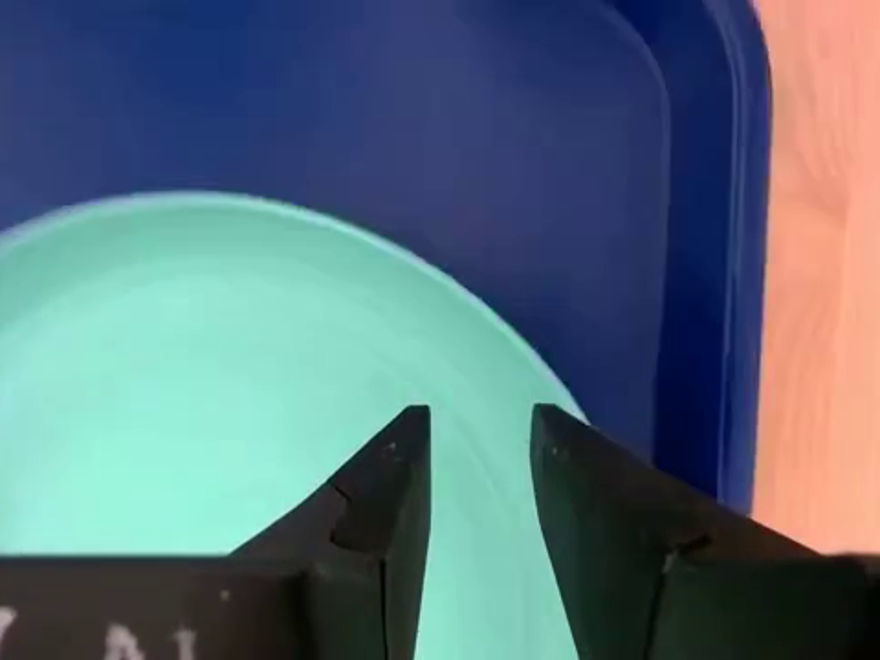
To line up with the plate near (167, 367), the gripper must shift left.
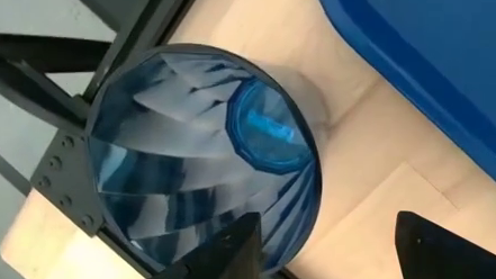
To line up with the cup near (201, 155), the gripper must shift left.
